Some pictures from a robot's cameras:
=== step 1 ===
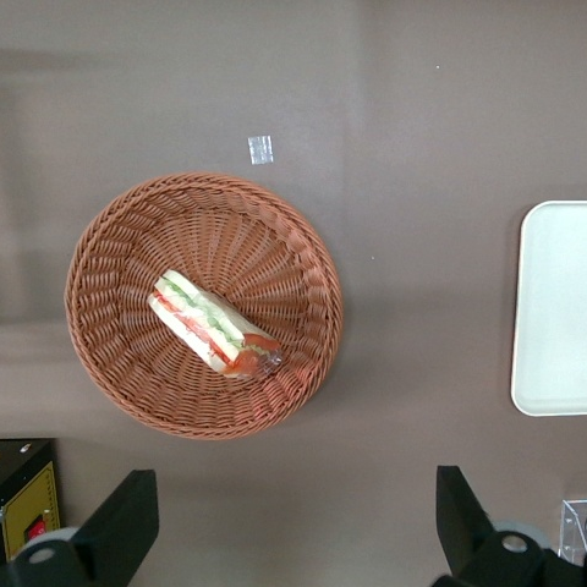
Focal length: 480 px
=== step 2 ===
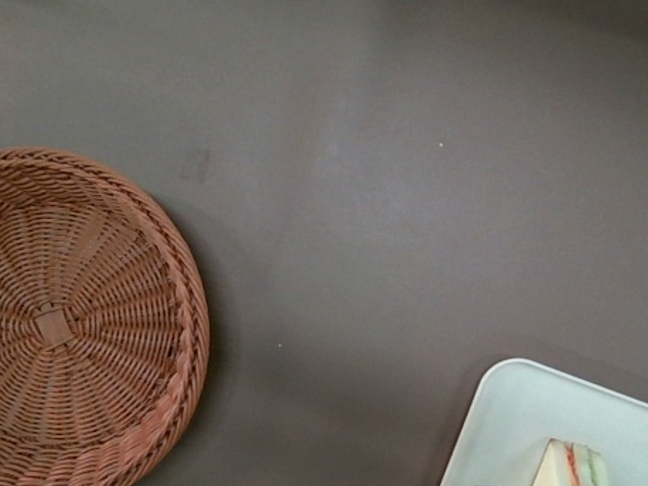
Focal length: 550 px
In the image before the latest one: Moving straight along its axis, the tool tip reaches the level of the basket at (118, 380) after 359 mm.
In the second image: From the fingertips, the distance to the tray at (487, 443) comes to 346 mm.
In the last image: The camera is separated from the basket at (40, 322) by 487 mm.
